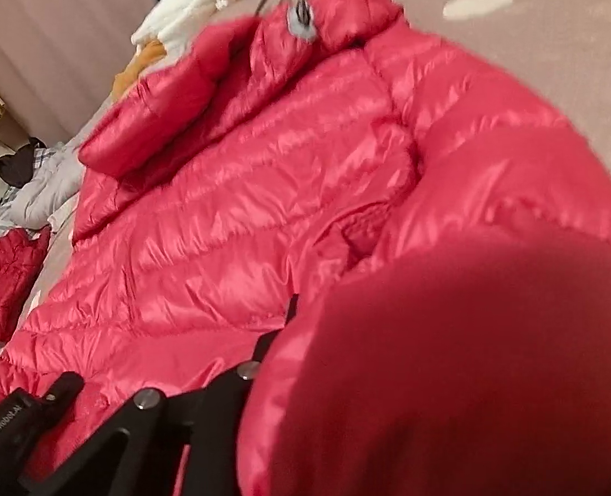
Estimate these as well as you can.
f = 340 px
| point (x=198, y=288) camera distance | 15.6 centimetres |
| depth reading for point (x=265, y=199) | 16.3 centimetres |
| point (x=294, y=218) or point (x=332, y=49) nearer camera | Point (x=294, y=218) |
| far object point (x=77, y=290) vs point (x=98, y=3) | Point (x=98, y=3) |
| point (x=205, y=52) depth from viewpoint | 21.1 centimetres |
| real distance point (x=205, y=52) to point (x=332, y=49) | 9.3 centimetres |
| distance between point (x=198, y=288) and point (x=98, y=3) | 159.0 centimetres |
